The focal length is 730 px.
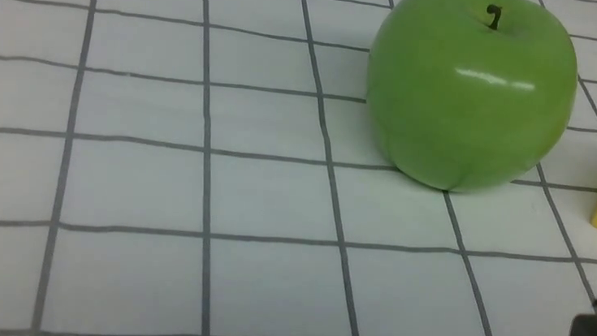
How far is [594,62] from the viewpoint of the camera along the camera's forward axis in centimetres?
38.7

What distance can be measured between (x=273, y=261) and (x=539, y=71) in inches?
4.43

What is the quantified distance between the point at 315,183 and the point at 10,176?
10.6 centimetres

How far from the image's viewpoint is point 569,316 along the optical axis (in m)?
0.26

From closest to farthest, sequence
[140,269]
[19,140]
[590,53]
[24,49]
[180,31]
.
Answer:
[140,269]
[19,140]
[24,49]
[180,31]
[590,53]

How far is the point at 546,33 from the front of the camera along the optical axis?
0.858 feet

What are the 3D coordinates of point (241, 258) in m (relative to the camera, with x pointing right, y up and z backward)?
(-0.019, -0.030, -0.246)

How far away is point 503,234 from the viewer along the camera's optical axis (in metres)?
0.28

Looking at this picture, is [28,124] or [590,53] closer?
[28,124]

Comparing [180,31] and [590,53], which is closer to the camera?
[180,31]

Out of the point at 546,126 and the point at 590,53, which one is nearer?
the point at 546,126

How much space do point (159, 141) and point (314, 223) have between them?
0.215 feet

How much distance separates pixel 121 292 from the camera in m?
0.23

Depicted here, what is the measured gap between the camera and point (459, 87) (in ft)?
0.81

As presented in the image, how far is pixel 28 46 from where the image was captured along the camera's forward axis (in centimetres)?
29.4

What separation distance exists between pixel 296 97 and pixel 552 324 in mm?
136

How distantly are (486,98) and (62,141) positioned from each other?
14.9cm

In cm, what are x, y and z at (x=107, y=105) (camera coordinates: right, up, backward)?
(-7.2, 2.4, -28.2)

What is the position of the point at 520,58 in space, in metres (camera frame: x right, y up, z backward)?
(0.076, 0.038, -0.250)

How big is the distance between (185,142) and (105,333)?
0.09 meters

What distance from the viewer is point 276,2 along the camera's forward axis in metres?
0.35

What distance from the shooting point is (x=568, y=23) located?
0.41m

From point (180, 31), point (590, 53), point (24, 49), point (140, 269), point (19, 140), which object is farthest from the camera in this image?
point (590, 53)
